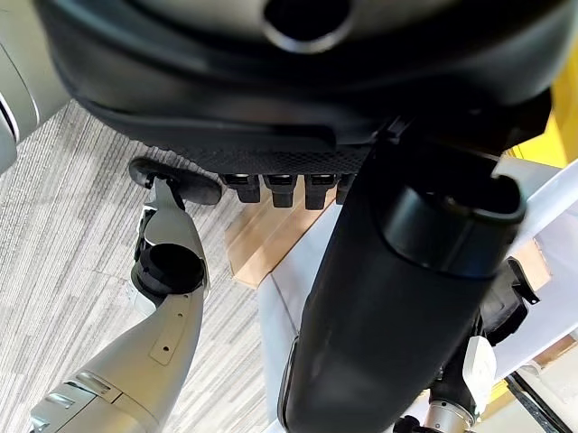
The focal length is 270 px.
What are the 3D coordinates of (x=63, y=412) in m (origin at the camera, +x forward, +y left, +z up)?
(0.210, 0.187, -0.141)

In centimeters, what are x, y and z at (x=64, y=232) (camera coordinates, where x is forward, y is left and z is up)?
(62.9, 55.3, 0.0)

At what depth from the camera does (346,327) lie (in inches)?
2.43

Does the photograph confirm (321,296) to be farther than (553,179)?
No

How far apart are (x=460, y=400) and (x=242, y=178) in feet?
1.27

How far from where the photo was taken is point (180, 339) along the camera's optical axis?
306mm

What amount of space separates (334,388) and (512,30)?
3.17 inches

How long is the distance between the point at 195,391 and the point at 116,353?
2.980ft

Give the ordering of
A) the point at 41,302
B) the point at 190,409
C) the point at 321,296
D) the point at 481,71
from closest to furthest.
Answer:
the point at 481,71 < the point at 321,296 < the point at 41,302 < the point at 190,409

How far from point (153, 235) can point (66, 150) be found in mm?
348

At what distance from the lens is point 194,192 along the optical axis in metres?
0.61

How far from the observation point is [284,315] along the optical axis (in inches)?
19.23

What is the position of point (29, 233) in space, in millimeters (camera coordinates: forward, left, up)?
(611, 621, -2)

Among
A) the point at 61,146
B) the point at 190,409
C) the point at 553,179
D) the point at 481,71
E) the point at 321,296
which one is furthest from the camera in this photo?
the point at 190,409

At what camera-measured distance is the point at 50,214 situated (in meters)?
0.60

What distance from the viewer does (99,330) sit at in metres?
0.80

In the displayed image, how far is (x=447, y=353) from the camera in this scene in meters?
0.06

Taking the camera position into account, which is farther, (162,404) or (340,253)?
(162,404)

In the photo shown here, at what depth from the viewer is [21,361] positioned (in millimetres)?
792

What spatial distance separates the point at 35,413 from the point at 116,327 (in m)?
0.70

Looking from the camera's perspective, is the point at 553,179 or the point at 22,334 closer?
the point at 553,179

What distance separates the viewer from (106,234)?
65.6cm

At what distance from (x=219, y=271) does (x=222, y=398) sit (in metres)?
0.61
